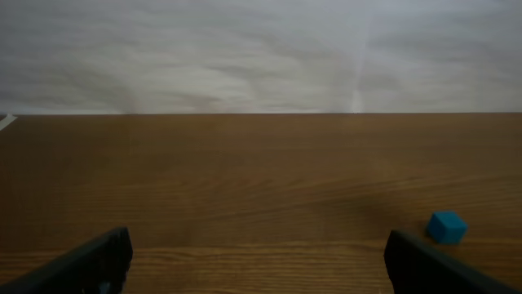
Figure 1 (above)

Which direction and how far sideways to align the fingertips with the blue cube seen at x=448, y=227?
Right by 212 millimeters
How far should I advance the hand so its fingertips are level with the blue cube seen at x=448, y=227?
172 millimeters
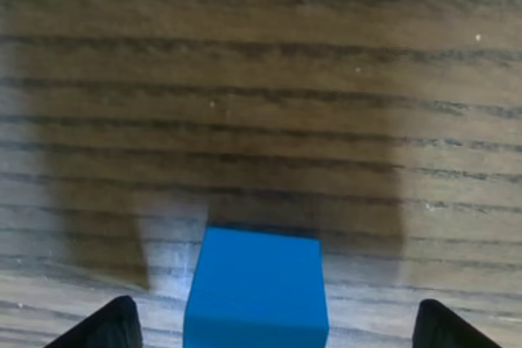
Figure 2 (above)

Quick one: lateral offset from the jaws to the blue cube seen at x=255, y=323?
Left by 4 millimeters
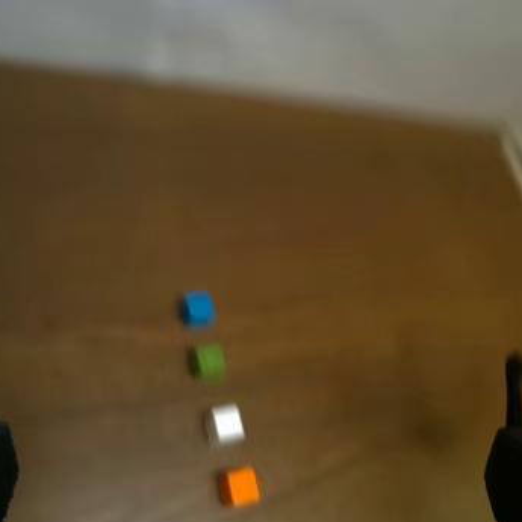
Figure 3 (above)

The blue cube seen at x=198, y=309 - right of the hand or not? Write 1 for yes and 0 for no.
0
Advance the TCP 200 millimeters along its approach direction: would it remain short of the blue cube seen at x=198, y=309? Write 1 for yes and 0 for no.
1
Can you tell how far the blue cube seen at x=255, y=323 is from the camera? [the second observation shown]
79 millimeters
